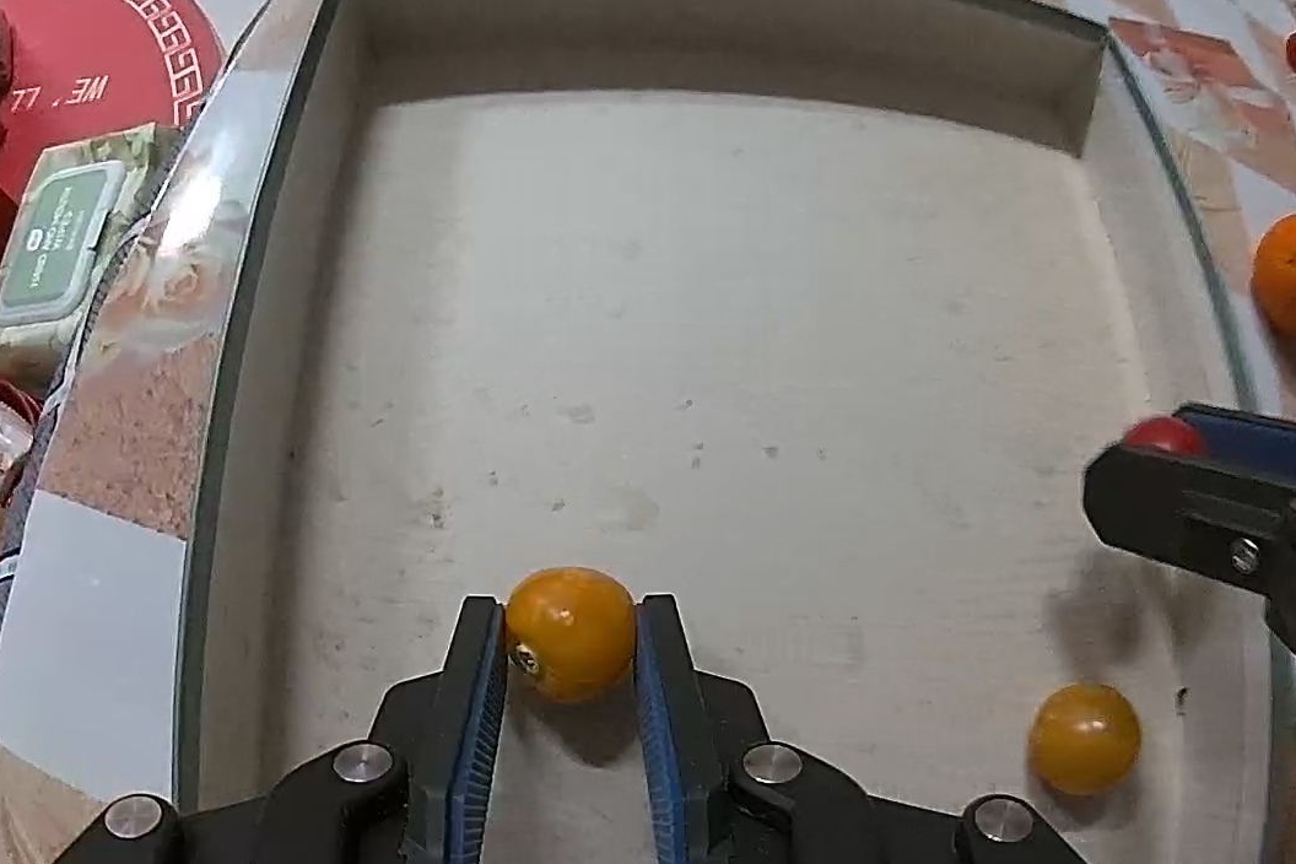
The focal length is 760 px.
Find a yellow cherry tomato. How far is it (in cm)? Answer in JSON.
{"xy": [572, 647], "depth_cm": 11.2}
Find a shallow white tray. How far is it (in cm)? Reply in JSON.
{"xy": [723, 323], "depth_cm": 15.6}
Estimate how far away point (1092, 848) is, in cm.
11.7
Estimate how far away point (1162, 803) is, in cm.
12.0
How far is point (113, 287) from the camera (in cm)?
16.6
